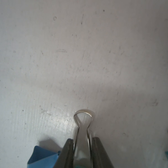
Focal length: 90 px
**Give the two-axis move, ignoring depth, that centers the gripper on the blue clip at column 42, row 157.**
Left: 38 mm, down: 22 mm

